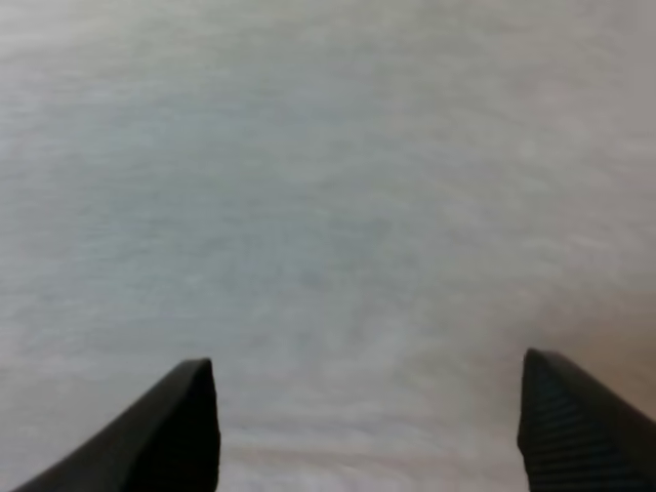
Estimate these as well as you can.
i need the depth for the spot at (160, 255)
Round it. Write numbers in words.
Forty centimetres.

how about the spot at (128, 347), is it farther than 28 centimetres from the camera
Yes.

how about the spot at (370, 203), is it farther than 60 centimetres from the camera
No.

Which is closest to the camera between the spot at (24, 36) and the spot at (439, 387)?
The spot at (439, 387).

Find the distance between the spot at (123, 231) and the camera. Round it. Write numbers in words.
Forty-one centimetres.

